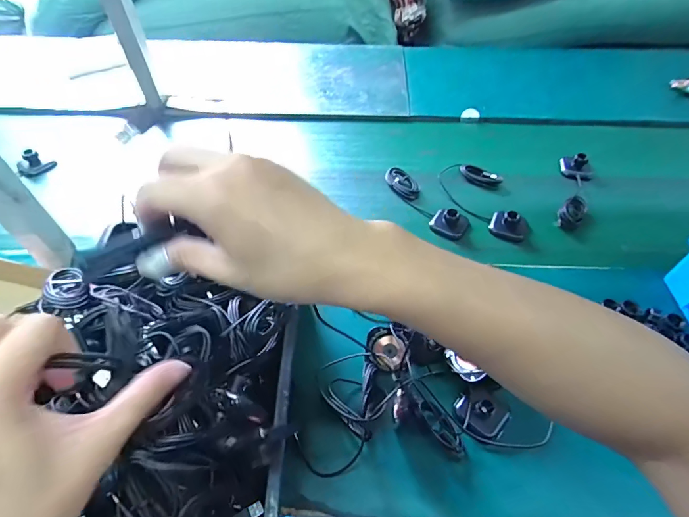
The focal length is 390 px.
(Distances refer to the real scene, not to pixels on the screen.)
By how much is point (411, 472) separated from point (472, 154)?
0.606m

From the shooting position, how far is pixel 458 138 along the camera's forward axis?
81.0 cm

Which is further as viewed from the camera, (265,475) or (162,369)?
(265,475)

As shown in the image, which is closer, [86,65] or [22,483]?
[22,483]

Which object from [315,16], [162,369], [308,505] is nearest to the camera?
[162,369]

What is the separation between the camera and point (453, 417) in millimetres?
467

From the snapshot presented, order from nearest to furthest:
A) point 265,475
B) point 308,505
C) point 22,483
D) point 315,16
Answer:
point 22,483
point 265,475
point 308,505
point 315,16

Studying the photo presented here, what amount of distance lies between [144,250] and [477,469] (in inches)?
17.12

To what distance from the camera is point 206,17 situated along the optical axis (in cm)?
158.4

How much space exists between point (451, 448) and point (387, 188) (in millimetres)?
447

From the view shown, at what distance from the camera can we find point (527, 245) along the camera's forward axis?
2.107 ft

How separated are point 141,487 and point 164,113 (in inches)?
30.39

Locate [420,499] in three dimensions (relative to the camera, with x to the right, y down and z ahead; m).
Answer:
(0.085, 0.269, 0.436)

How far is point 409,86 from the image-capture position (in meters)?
0.953

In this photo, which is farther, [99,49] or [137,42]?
[99,49]

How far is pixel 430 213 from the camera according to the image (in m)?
0.691

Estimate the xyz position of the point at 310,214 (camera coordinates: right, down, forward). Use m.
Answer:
(-0.017, -0.022, 0.194)

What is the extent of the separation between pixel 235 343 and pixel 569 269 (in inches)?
19.48

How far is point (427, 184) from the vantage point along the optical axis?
2.378ft

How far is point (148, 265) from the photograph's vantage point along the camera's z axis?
214mm

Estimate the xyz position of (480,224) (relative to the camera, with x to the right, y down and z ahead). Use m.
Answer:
(0.239, -0.059, 0.684)

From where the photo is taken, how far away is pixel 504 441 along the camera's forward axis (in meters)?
0.454

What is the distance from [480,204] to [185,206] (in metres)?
0.631
